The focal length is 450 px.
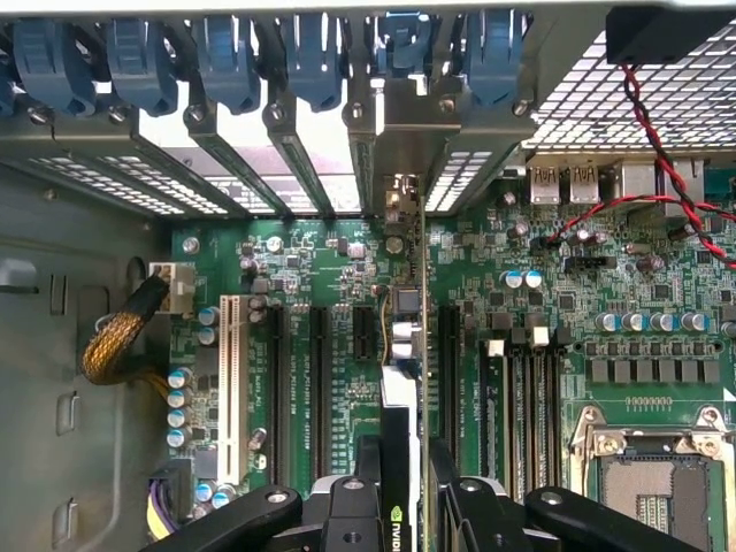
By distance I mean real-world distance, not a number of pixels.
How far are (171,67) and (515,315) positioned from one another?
0.175m

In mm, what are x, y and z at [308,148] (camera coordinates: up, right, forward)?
(38, -17, 130)

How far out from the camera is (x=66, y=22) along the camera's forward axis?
99mm

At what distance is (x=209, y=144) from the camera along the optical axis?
12.2 centimetres

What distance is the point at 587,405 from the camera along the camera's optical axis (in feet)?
0.702

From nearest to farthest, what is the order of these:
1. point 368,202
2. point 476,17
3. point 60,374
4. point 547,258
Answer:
point 476,17
point 60,374
point 368,202
point 547,258

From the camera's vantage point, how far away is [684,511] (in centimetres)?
20.9

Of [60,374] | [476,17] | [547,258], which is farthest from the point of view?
[547,258]

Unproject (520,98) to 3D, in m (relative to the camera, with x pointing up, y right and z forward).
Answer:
(0.045, 0.038, 0.111)

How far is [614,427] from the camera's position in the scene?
212 millimetres

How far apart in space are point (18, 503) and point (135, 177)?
10.8 cm

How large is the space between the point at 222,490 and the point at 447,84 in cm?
19.9

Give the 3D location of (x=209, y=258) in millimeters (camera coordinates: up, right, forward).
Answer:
(11, -77, 222)

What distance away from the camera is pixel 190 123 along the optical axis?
0.374 feet

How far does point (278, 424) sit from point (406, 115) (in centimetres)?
16.2

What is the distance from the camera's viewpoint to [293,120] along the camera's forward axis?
113 millimetres

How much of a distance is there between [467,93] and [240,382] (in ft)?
0.531

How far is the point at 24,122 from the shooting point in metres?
0.114

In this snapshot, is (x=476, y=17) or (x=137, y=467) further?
(x=137, y=467)

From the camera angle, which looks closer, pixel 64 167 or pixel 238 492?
pixel 64 167

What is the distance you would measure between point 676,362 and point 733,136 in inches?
4.05

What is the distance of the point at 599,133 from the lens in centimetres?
16.8

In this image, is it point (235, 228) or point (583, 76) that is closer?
point (583, 76)
